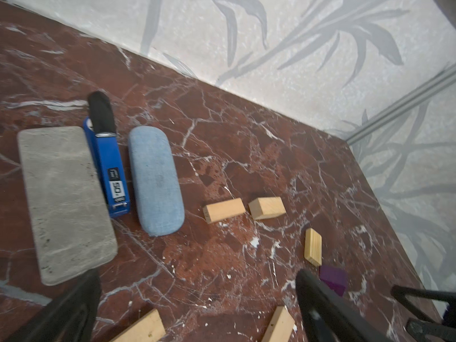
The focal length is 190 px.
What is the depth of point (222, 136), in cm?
42.6
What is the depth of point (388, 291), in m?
0.440
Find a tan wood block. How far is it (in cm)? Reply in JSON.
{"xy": [221, 210], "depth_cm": 31.6}
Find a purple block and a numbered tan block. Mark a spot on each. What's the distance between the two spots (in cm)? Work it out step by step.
Purple block: at (331, 275), depth ~ 36.1 cm
Numbered tan block: at (267, 207), depth ~ 34.6 cm
Difference across the image ~ 17.6 cm
Depth difference = 36.1 - 34.6 = 1.5 cm
Total distance = sqrt(difference across the image**2 + depth difference**2) = sqrt(17.6**2 + 1.5**2) = 17.7 cm
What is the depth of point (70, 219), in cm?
20.0
